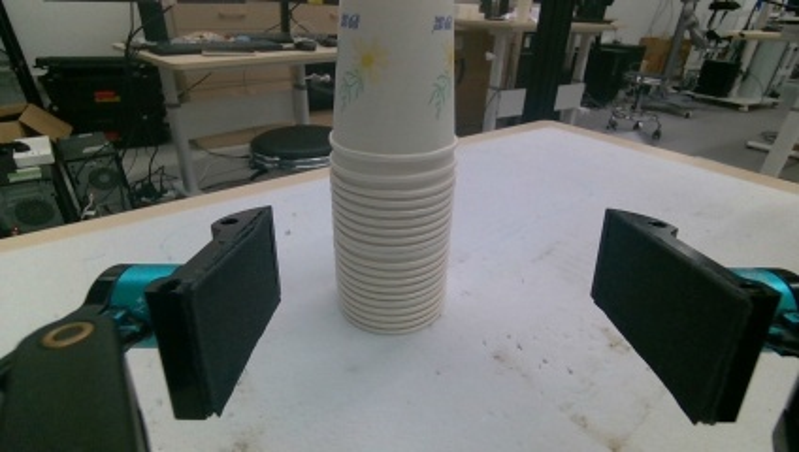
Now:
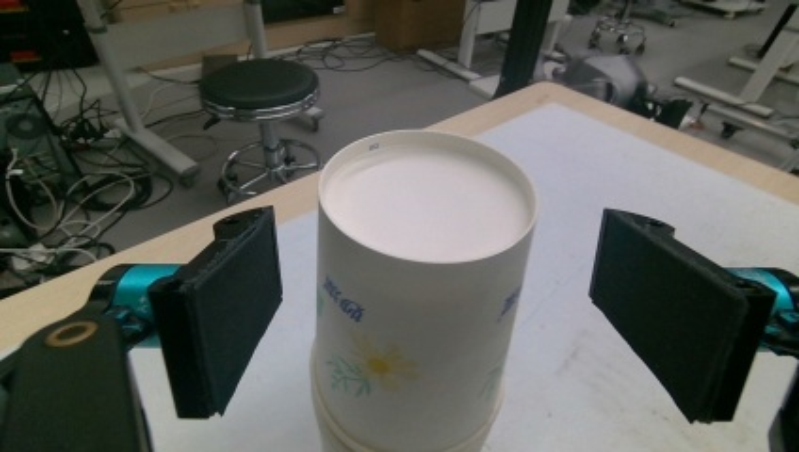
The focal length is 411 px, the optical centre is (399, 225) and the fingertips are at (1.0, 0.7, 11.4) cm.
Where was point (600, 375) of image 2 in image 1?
[568, 263]
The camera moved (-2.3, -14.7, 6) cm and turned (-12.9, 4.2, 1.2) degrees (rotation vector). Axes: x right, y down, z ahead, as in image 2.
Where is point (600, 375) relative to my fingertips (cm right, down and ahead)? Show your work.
Same point in image 1: (568, 263)
Lens distortion: small
With the camera's turn undone = (568, 263) rotated by (12.9, -4.2, -1.2) degrees = (534, 167)
Parallax in y = 167 - 375 = -208 px
Pixels from centre = 167 - 225 = -58 px
Depth = (focal length * move down - pixels from centre * move ahead) / parallax = (411 * (-14.7) - (-58) * 6) / (-208) = (-6041.7 - (-348)) / (-208) = -5693.7 / (-208) = 27.4 cm
Right of the camera = (x - centre x) * depth / focal length = (600 - 399) * 27.4 / 411 = 13.4 cm
Down from the camera = (y - centre y) * depth / focal length = (375 - 225) * 27.4 / 411 = 10.0 cm
Offset = (right, down, depth) - fingertips = (13.4, 10.0, 27.4) - (1.0, 0.7, 11.4) = (12.4, 9.3, 16.0) cm
Between the fingers? no
